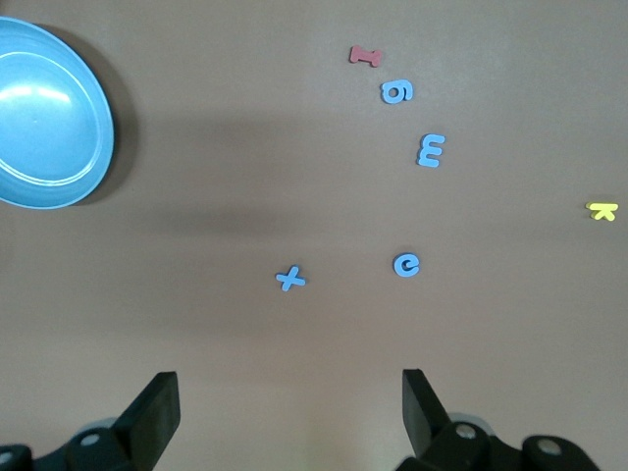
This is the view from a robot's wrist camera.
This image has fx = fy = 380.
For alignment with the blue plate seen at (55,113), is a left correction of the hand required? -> Yes
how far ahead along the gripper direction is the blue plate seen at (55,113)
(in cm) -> 29.0
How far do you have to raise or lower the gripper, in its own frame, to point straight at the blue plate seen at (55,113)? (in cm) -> up 16.9
